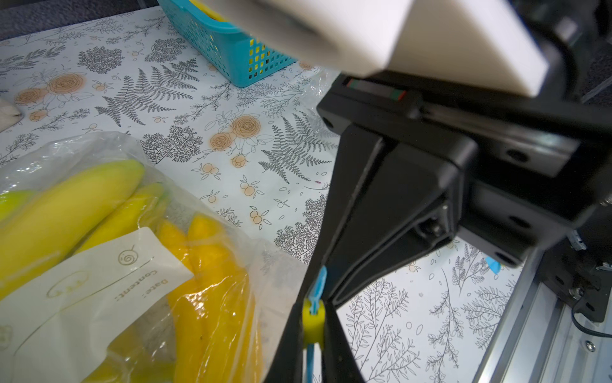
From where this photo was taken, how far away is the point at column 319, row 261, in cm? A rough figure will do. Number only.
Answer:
9
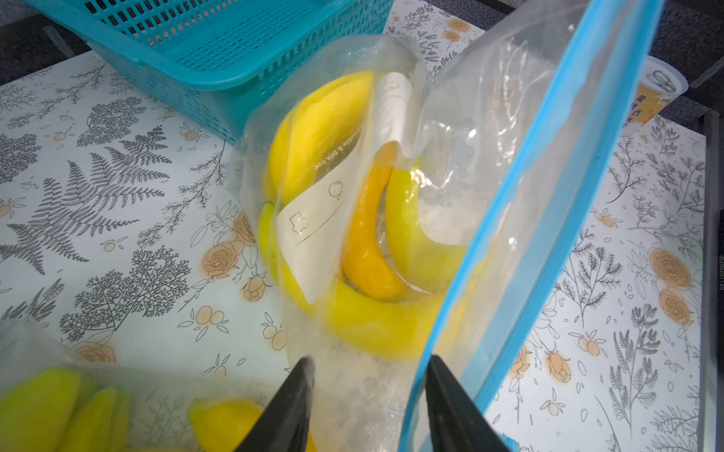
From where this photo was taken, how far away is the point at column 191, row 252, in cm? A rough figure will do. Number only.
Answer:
22
